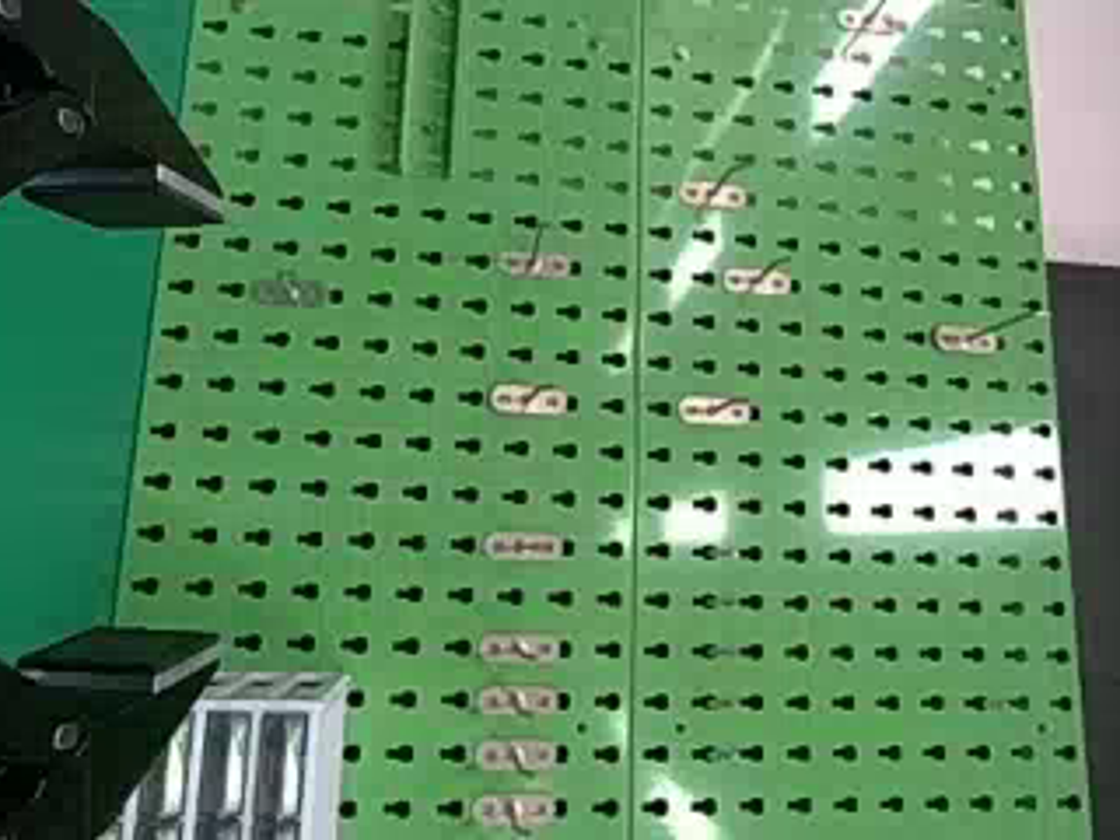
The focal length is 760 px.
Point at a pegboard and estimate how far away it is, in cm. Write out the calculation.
Location: (610, 481)
Endpoints: (145, 420), (1055, 420)
Size in the image = 1055 - 145 = 910 px
Physical size ≈ 98.1 cm
Distance from the camera = focal length × physical size / size in the image = 760 × 98.1 / 910 = 81.9 cm
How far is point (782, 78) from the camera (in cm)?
89.1
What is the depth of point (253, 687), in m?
0.63
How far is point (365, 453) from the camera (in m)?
0.76
